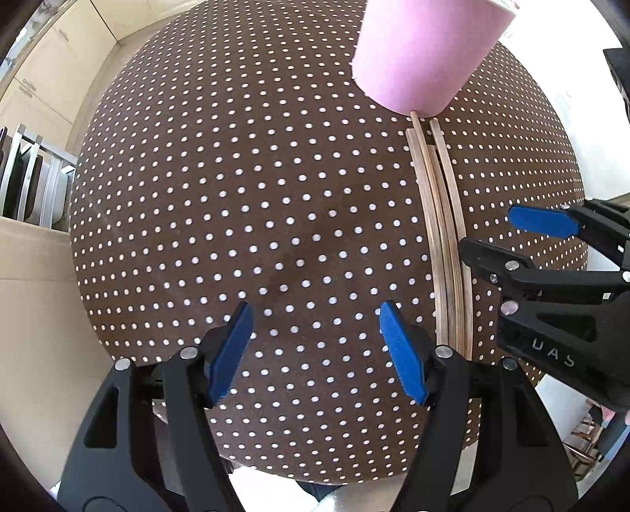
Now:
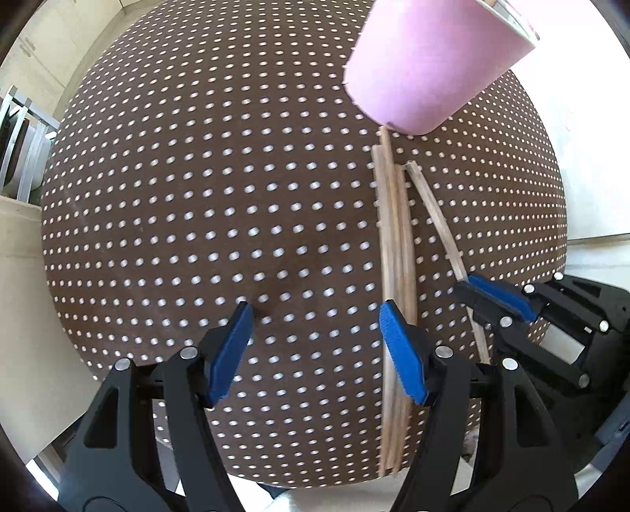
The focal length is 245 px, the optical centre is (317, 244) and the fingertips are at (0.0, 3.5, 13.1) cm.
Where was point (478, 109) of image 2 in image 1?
[481, 87]
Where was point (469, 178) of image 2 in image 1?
[483, 152]
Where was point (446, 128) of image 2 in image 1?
[454, 107]
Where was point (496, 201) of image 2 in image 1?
[512, 171]
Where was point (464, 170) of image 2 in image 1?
[477, 145]
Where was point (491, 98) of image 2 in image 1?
[491, 76]
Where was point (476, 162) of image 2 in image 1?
[486, 136]
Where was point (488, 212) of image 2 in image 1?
[506, 182]
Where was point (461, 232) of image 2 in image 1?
[484, 203]
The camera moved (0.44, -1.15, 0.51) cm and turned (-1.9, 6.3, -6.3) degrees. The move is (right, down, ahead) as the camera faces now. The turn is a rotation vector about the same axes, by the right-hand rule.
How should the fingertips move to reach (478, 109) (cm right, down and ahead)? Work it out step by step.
Same point in image 1: (481, 87)
Lens distortion: too large to triangulate
Depth ≈ 15.3 cm
Right of the camera ≈ 14.0 cm
Down from the camera ≈ -11.7 cm
From the fingertips = (right, down, depth) - fingertips = (14.0, -11.7, 15.3) - (0.0, 3.5, 13.1) = (14.0, -15.2, 2.2) cm
Is that point where the fingertips would close? no
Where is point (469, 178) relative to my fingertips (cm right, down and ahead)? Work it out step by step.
Same point in image 1: (483, 152)
Lens distortion: too large to triangulate
Depth ≈ 14.3 cm
Right of the camera ≈ 10.7 cm
Down from the camera ≈ -4.6 cm
From the fingertips = (right, down, depth) - fingertips = (10.7, -4.6, 14.3) - (0.0, 3.5, 13.1) = (10.7, -8.1, 1.2) cm
Is that point where the fingertips would close? no
